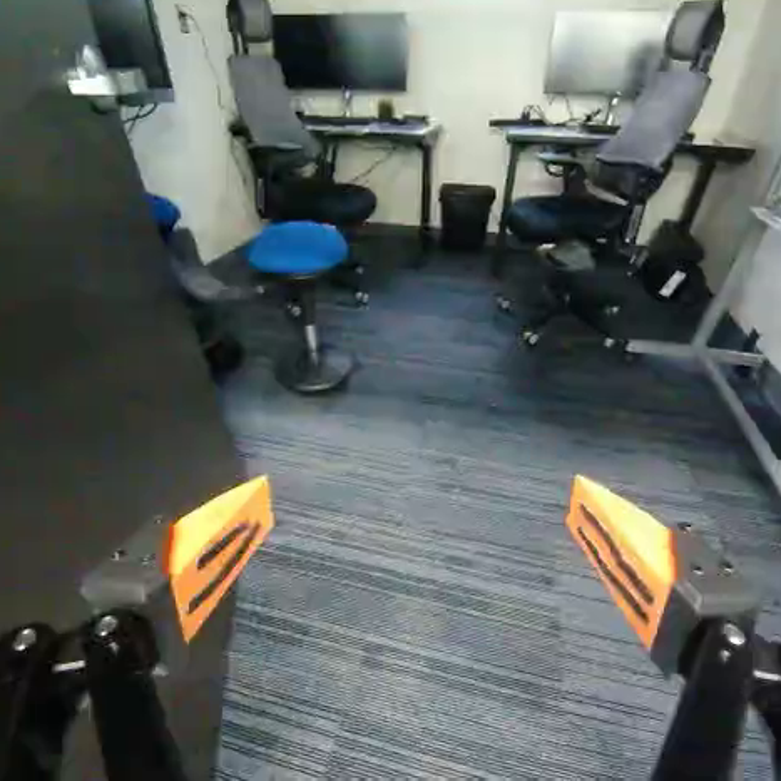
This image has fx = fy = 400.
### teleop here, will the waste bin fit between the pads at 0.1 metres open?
No

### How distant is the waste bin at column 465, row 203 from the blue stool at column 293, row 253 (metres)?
1.73

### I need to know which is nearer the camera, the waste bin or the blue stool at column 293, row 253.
blue stool

